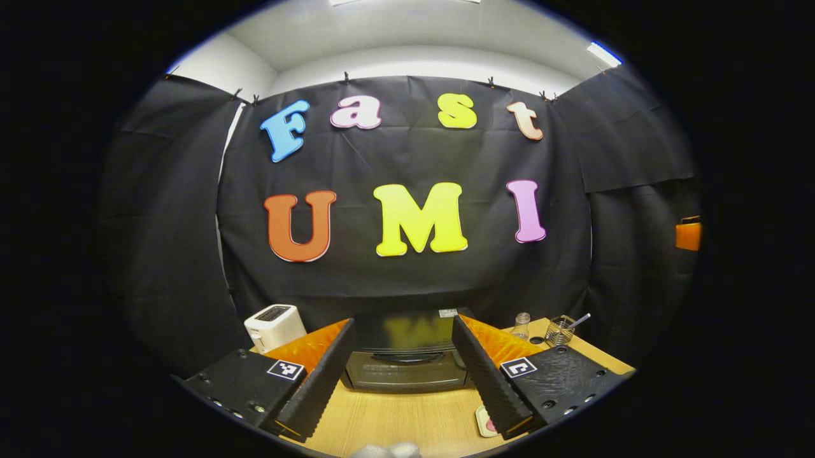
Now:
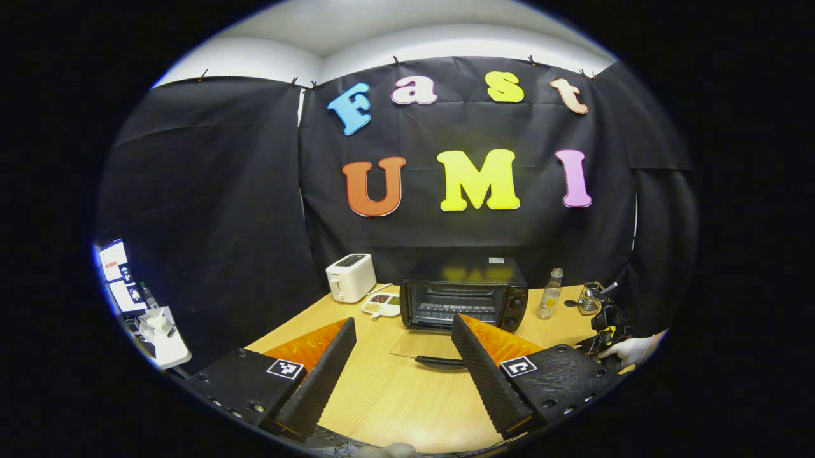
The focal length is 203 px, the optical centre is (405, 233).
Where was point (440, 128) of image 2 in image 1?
[380, 157]
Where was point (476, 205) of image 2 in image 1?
[418, 248]
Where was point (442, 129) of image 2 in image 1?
[381, 159]
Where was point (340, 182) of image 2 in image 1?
[261, 219]
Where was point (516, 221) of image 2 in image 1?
[464, 263]
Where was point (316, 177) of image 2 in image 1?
[236, 210]
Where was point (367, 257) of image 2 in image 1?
[292, 309]
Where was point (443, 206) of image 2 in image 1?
[379, 250]
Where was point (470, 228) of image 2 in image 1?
[411, 273]
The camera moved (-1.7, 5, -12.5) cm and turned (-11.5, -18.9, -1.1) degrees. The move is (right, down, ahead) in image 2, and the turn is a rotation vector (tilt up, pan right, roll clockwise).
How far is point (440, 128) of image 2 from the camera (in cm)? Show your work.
Same point in image 1: (380, 157)
Lens distortion: too large to triangulate
Depth by eye: about 74.7 cm
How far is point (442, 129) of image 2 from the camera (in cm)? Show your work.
Same point in image 1: (381, 159)
Lens distortion: too large to triangulate
Depth by eye: about 74.7 cm
